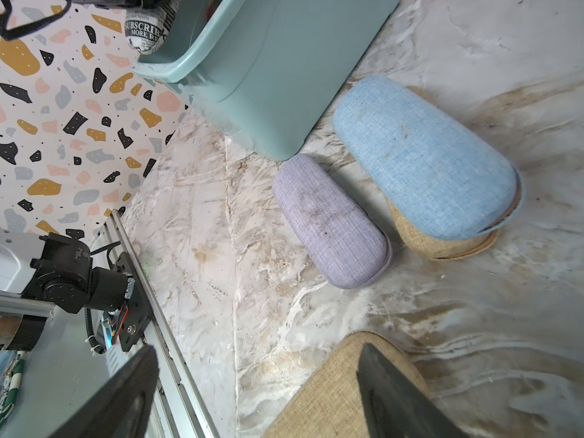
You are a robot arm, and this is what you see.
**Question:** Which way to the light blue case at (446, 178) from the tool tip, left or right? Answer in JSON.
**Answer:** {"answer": "right"}

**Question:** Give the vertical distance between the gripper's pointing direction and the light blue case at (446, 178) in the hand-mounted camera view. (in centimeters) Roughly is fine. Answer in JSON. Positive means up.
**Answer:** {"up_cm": 4}

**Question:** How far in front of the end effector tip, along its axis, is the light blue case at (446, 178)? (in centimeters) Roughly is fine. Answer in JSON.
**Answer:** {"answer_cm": 8}

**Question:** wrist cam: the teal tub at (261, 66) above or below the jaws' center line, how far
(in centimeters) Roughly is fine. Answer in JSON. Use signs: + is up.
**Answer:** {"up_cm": 10}

